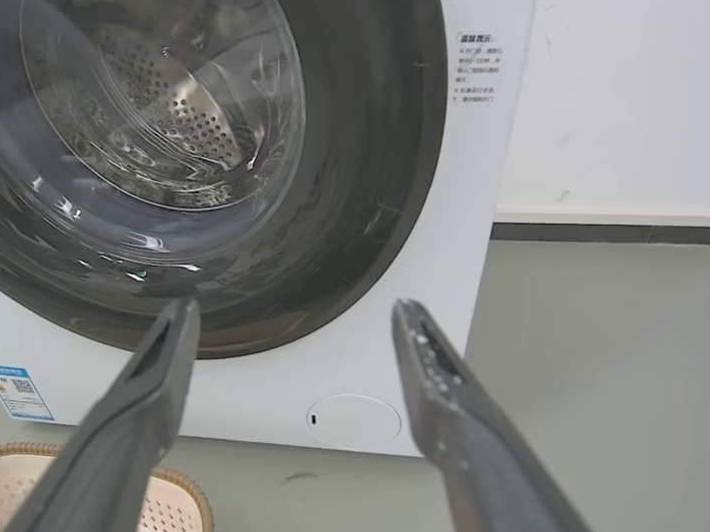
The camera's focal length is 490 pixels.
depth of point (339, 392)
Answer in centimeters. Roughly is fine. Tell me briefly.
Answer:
The distance from the camera to point (339, 392) is 59 cm.
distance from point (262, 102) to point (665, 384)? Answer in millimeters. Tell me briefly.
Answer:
Between point (262, 102) and point (665, 384), the distance is 751 mm.
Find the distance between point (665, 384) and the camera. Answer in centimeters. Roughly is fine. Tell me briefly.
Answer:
In camera coordinates, point (665, 384) has a depth of 81 cm.
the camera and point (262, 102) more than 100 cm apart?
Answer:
No.
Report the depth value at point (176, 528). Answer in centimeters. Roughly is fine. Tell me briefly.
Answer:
Seen from the camera, point (176, 528) lies at a depth of 50 cm.
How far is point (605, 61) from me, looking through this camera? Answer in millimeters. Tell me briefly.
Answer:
In camera coordinates, point (605, 61) has a depth of 937 mm.
